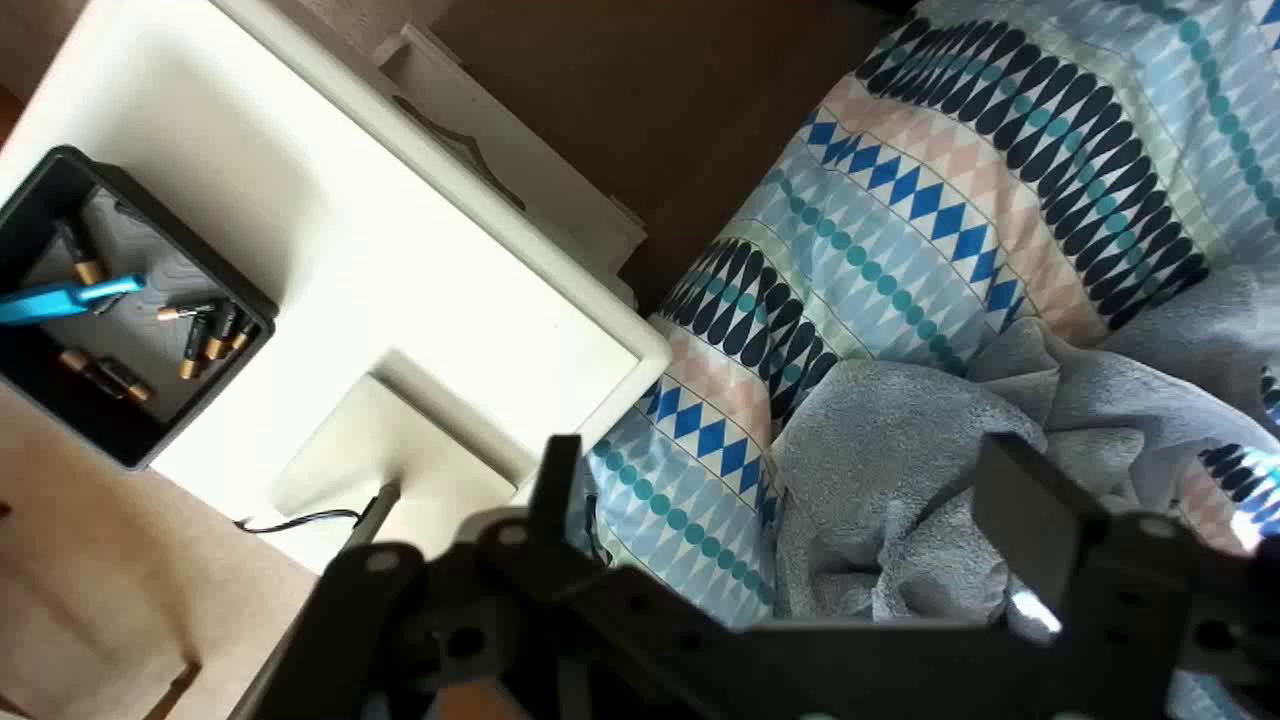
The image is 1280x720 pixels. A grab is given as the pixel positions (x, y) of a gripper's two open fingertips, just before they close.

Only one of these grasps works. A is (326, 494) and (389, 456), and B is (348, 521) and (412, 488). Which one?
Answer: B

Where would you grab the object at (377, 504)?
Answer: [[361, 495], [401, 515]]

